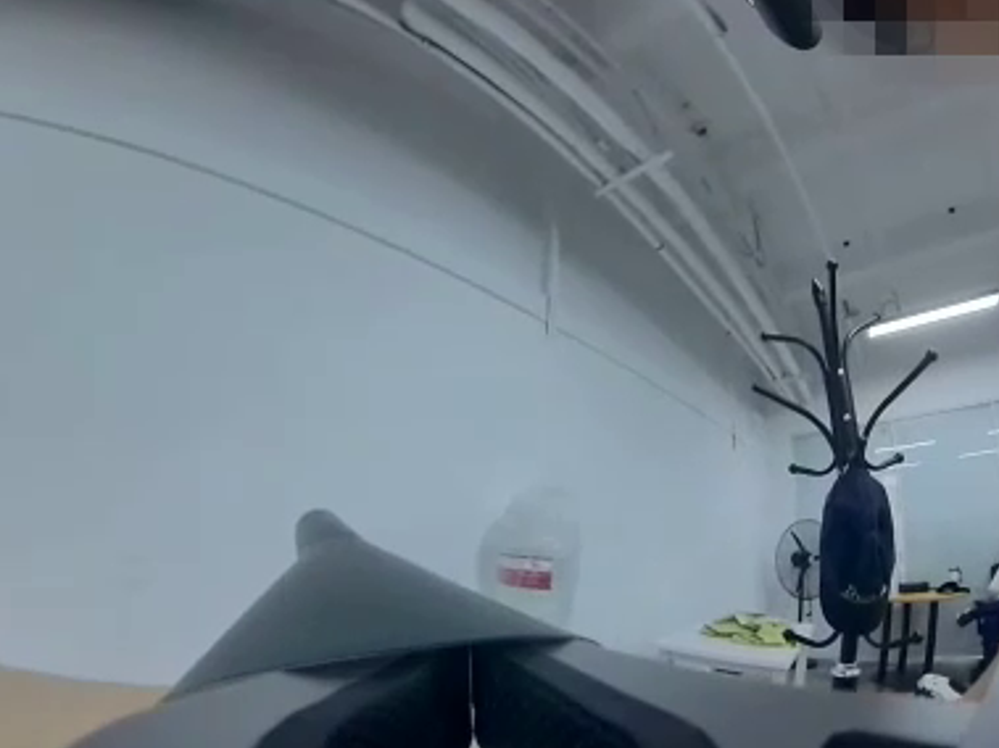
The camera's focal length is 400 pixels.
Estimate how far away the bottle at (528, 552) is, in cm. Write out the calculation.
Actual size ~ 32.8 cm
Endpoints: (480, 545), (579, 561)
Size in the image = sqrt((579 - 480)**2 + (561 - 545)**2) = 100 px
Distance = focal length * actual size / size in the image = 400 * 32.8 / 100 = 131.2 cm
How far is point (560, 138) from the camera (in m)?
1.44
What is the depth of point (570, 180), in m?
2.14
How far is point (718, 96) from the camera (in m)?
1.81
